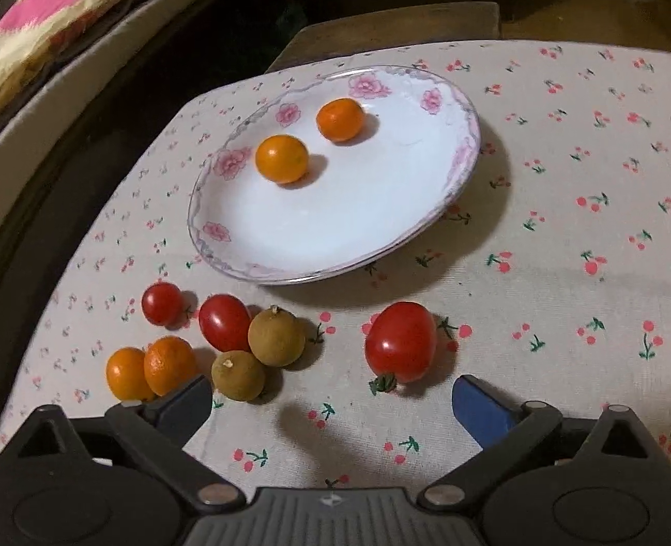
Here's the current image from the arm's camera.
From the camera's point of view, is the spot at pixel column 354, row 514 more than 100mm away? No
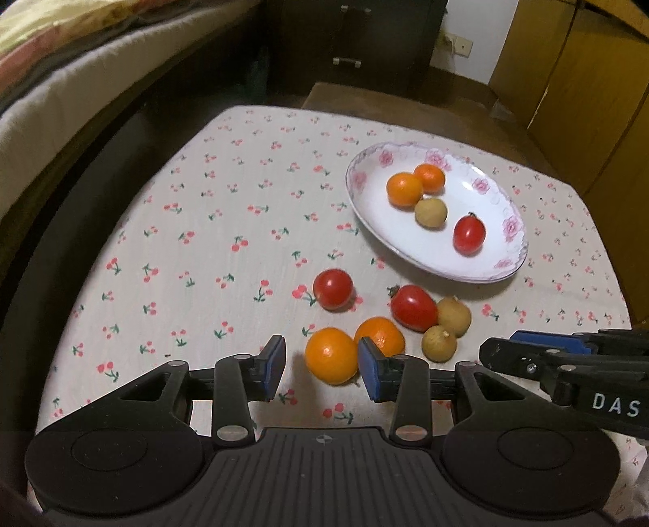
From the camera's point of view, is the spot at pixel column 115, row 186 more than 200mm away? Yes
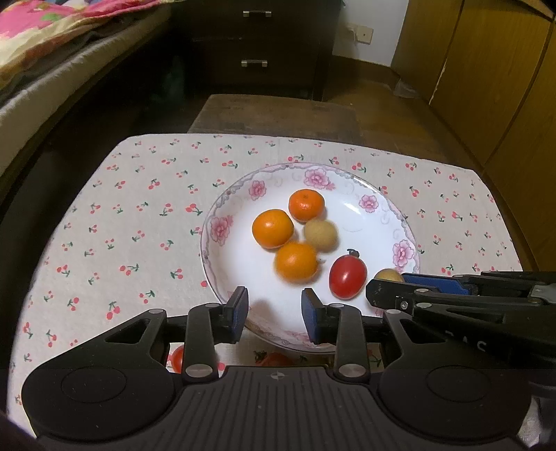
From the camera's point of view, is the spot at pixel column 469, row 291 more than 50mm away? Yes
